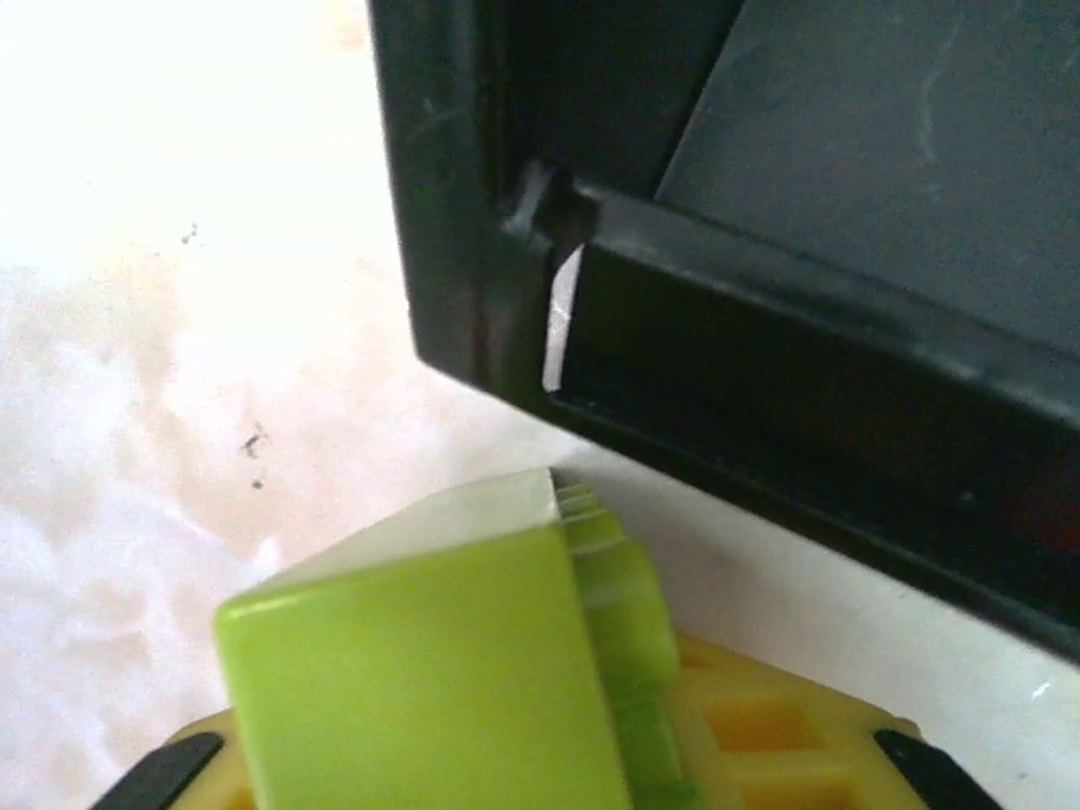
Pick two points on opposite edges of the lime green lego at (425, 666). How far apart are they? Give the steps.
Physical size ≈ 3.3 cm
Edges: (232, 695), (670, 631)
Apparent size = √((670 − 232)² + (695 − 631)²) = 443 px
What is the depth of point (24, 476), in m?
0.12
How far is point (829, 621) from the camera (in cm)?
8.9
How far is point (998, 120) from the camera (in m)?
0.08
